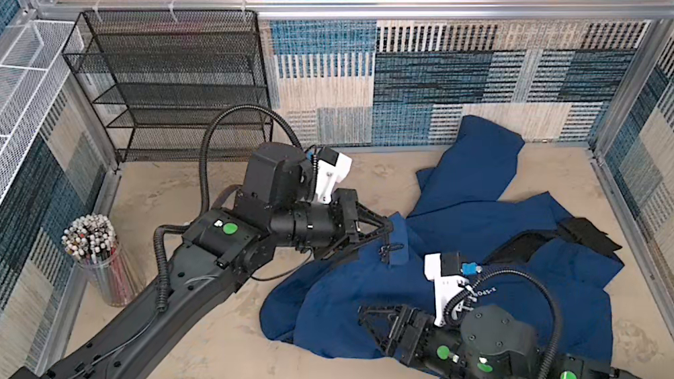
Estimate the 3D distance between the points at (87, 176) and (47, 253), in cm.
22.7
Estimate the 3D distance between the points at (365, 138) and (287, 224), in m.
0.671
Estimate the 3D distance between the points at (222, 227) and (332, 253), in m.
0.173
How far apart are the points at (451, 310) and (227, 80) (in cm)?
74.6
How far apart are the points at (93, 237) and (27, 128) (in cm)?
20.2
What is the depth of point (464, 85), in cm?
113.6
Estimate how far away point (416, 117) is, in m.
1.199
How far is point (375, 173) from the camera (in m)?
1.180
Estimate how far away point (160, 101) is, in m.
1.155
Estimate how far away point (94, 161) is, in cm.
120.0
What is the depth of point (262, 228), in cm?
57.5
